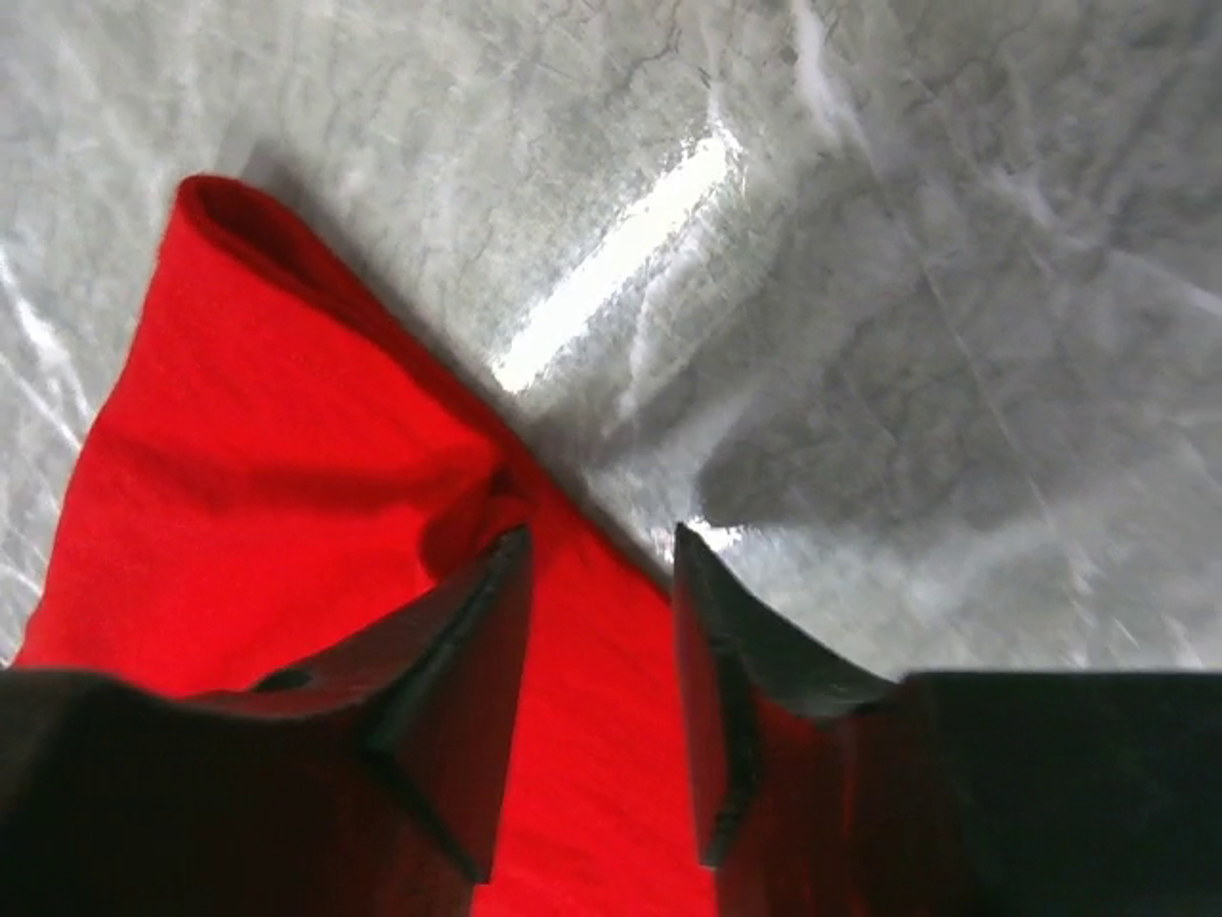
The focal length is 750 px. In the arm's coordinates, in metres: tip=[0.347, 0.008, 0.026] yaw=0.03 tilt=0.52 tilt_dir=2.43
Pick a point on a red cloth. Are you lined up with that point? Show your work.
Red cloth: at (287, 469)
Where the gripper would land: (625, 512)
Error right in the image ≈ -0.087 m
Error up in the image ≈ -0.004 m
Image right, in the arm's axes = (cos(yaw), sin(yaw)) = (cos(0.03), sin(0.03)) = (1.000, 0.030)
Image up, in the arm's axes = (-sin(yaw), cos(yaw)) = (-0.030, 1.000)
Move = error right × image right + error up × image up = -0.087 × (1.000, 0.030) + (-0.004) × (-0.030, 1.000) = (-0.087, -0.007) m
Goal = tip + move = (0.347, 0.008) + (-0.087, -0.007) = (0.260, 0.001) m
Length of the move = √((-0.087)² + (-0.007)²) = 0.087 m
Lined up (within 0.02 m)? 0.087 ≥ 0.02, so no
